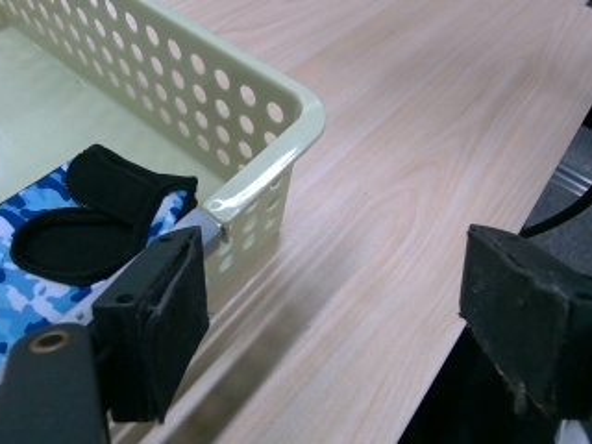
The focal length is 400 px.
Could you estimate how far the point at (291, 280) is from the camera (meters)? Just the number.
0.200
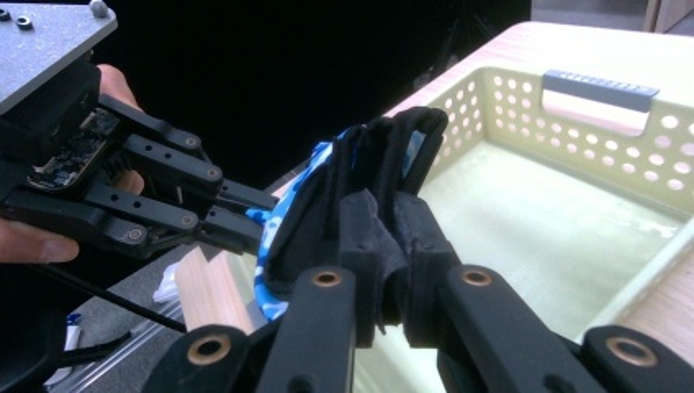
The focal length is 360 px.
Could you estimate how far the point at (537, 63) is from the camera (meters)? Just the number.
0.425
